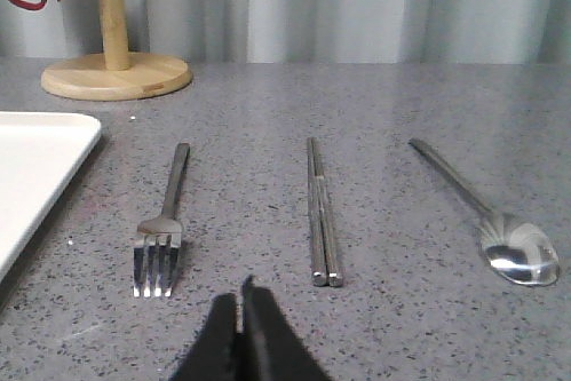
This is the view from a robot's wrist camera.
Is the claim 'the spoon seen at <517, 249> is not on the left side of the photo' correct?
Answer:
yes
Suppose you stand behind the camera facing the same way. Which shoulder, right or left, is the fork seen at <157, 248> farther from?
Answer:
right
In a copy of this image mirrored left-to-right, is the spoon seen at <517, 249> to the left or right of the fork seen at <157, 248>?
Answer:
left
